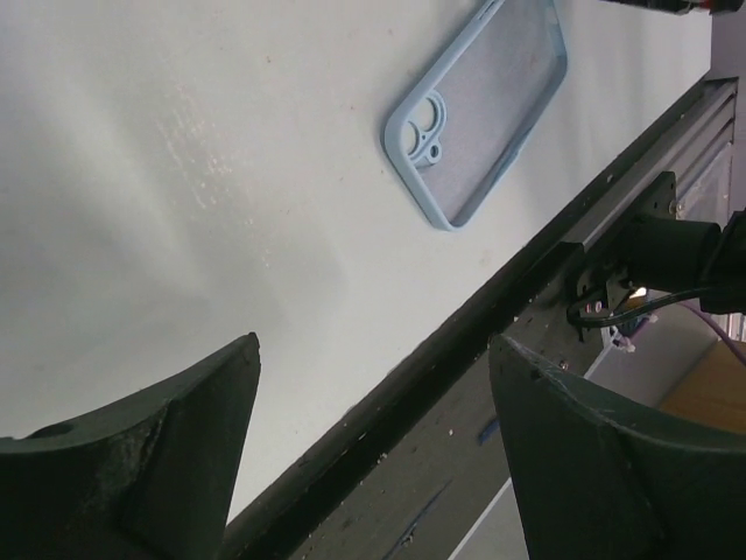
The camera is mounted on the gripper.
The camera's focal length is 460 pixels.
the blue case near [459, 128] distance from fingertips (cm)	14.7
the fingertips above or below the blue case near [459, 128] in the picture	below
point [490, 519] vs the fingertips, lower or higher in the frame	lower
